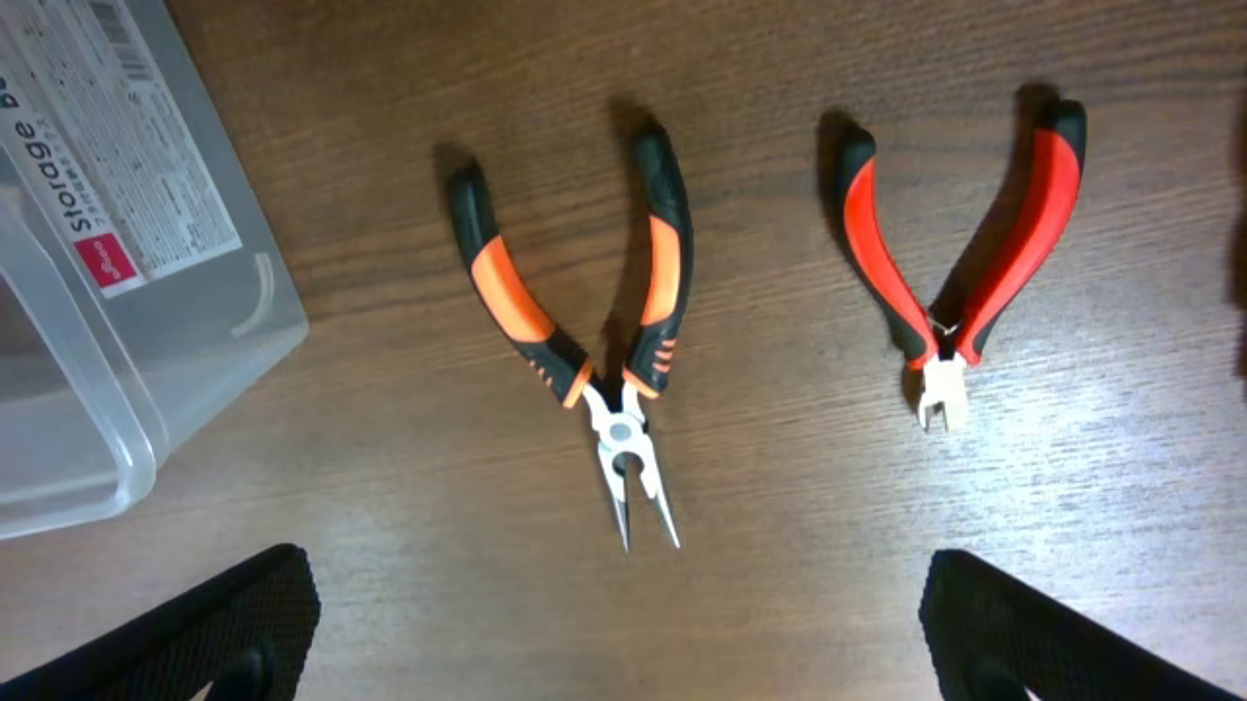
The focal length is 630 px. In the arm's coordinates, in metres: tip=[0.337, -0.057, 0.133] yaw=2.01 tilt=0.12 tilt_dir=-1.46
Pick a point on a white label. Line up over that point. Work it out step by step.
White label: at (75, 57)
Where the gripper would land: (662, 309)
Gap right in the image ~ -0.158 m
Gap up in the image ~ 0.076 m
Image right, in the arm's axes = (cos(yaw), sin(yaw)) = (cos(2.01), sin(2.01)) = (-0.425, 0.905)
Image up, in the arm's axes = (-sin(yaw), cos(yaw)) = (-0.905, -0.425)
Move = gap right * image right + gap up * image up = -0.158 * (-0.425, 0.905) + 0.076 * (-0.905, -0.425) = (-0.002, -0.175) m
New position = tip + move = (0.337, -0.057) + (-0.002, -0.175) = (0.335, -0.232) m
Length of the move = sqrt((-0.002)**2 + (-0.175)**2) = 0.175 m
Lined up already (within 0.02 m)? 0.175 >= 0.02, so no
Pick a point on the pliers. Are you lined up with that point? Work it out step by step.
Pliers: at (542, 343)
Where the gripper would land: (662, 309)
Gap right in the image ~ -0.041 m
Gap up in the image ~ -0.015 m
Image right, in the arm's axes = (cos(yaw), sin(yaw)) = (cos(2.01), sin(2.01)) = (-0.425, 0.905)
Image up, in the arm's axes = (-sin(yaw), cos(yaw)) = (-0.905, -0.425)
Move = gap right * image right + gap up * image up = -0.041 * (-0.425, 0.905) + (-0.015) * (-0.905, -0.425) = (0.031, -0.031) m
New position = tip + move = (0.337, -0.057) + (0.031, -0.031) = (0.368, -0.088) m
Length of the move = sqrt(0.031**2 + (-0.031)**2) = 0.044 m
Lined up (within 0.02 m)? 0.044 >= 0.02, so no
